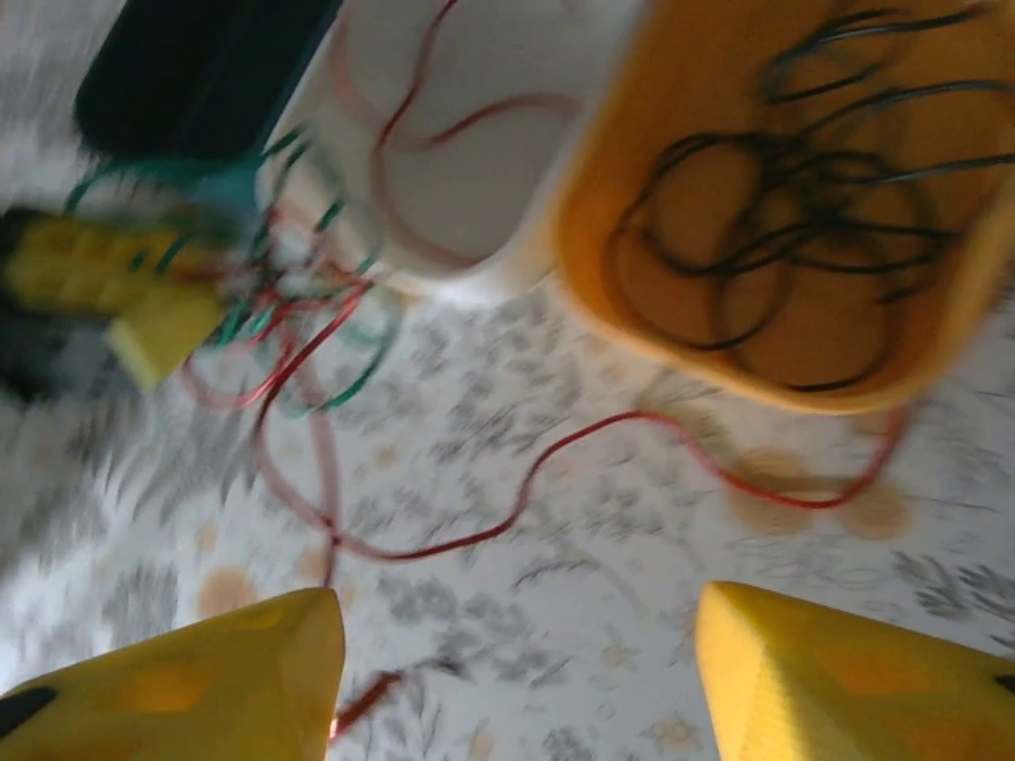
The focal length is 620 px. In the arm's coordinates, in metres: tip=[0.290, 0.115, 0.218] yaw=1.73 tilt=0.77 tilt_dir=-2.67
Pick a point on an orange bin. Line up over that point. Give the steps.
Orange bin: pixel (685, 83)
Where the gripper would land: (644, 576)
Offset right in the picture ≈ 0.041 m
Offset up in the picture ≈ 0.245 m
Picture right, in the arm's axes = (cos(yaw), sin(yaw)) = (cos(1.73), sin(1.73)) = (-0.159, 0.987)
Picture up, in the arm's axes = (-sin(yaw), cos(yaw)) = (-0.987, -0.159)
Move = offset right * picture right + offset up * picture up = 0.041 * (-0.159, 0.987) + 0.245 * (-0.987, -0.159) = (-0.248, 0.002) m
New position = tip + move = (0.290, 0.115) + (-0.248, 0.002) = (0.042, 0.117) m
Distance to move = sqrt((-0.248)^2 + 0.002^2) = 0.248 m
Lined up before moving (within 0.02 m)? 0.248 >= 0.02, so no
